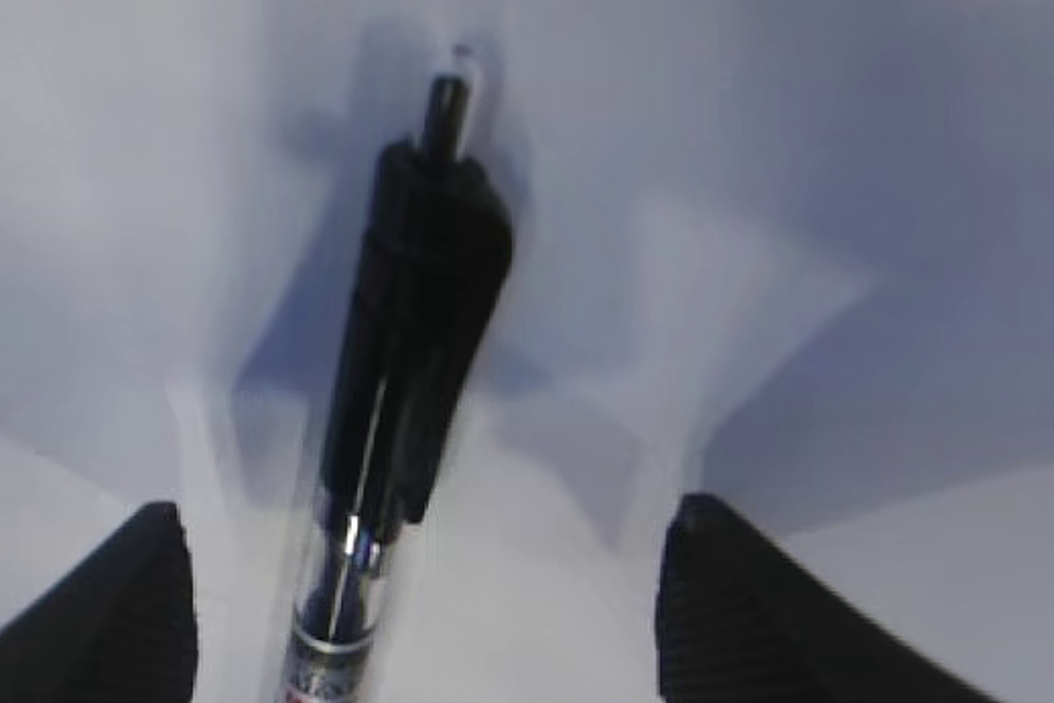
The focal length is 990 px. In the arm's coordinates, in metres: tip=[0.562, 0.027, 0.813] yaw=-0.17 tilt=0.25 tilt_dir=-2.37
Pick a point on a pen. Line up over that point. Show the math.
Pen: at (394, 421)
Where the gripper would land: (420, 513)
Gap right in the image ≈ -0.003 m
Gap up in the image ≈ 0.015 m
Image right, in the arm's axes = (cos(yaw), sin(yaw)) = (cos(-0.17), sin(-0.17)) = (0.986, -0.169)
Image up, in the arm's axes = (-sin(yaw), cos(yaw)) = (0.169, 0.986)
Move = gap right * image right + gap up * image up = -0.003 * (0.986, -0.169) + 0.015 * (0.169, 0.986) = (0.000, 0.015) m
Target = tip + move = (0.562, 0.027) + (0.000, 0.015) = (0.562, 0.042) m
Length of the move = sqrt(0.000^2 + 0.015^2) = 0.015 m
Lined up before the move (within 0.02 m)? 0.015 < 0.02, so yes
